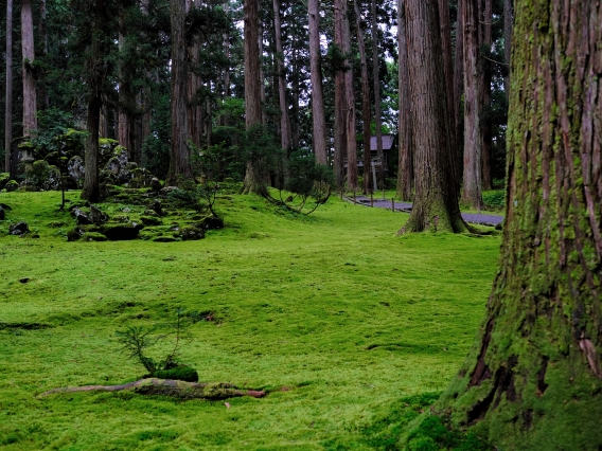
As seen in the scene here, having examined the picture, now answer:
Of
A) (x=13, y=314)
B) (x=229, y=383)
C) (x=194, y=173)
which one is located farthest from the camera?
(x=194, y=173)

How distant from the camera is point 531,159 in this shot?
2230mm

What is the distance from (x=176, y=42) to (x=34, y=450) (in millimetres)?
15509

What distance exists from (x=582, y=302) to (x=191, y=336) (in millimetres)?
3751

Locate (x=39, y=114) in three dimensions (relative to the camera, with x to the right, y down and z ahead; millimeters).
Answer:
(-6061, -2569, 13482)

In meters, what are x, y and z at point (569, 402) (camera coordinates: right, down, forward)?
(0.92, 0.61, 1.99)

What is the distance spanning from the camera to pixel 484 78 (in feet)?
100

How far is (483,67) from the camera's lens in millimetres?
28841

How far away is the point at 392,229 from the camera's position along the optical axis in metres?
13.9

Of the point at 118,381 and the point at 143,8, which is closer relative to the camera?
the point at 118,381

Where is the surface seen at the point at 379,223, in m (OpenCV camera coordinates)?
(2.11, -0.04, 15.50)

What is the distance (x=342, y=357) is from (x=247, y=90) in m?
13.8

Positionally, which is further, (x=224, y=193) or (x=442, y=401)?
(x=224, y=193)

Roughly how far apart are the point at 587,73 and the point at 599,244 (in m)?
0.60

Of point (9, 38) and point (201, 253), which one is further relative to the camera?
point (9, 38)

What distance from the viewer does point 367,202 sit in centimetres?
2559

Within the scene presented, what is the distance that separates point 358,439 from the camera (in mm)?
2455

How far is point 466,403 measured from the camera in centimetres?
229

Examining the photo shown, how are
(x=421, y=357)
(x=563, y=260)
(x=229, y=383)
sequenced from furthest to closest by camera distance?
(x=421, y=357)
(x=229, y=383)
(x=563, y=260)

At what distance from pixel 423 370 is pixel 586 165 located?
2114mm

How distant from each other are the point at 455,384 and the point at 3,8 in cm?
4723

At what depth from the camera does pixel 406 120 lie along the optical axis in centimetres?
2523

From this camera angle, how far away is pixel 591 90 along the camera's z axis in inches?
80.1
